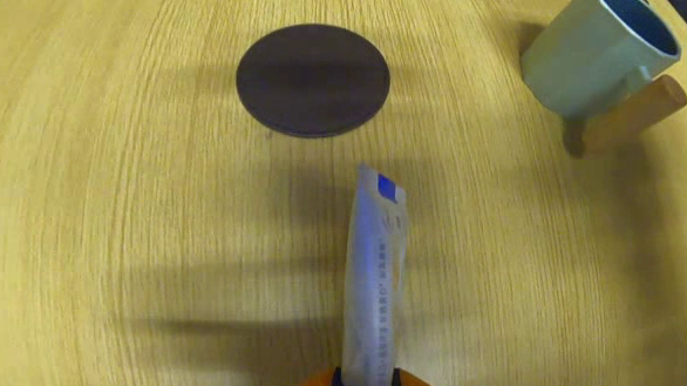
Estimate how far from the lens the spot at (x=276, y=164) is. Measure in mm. 186 millimetres.
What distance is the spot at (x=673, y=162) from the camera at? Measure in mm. That's 224 millimetres.
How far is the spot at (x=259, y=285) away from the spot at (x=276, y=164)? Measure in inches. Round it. Roughly 3 inches.
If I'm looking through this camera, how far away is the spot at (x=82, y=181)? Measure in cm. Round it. Around 17 centimetres.
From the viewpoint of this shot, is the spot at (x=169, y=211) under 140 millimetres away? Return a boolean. False
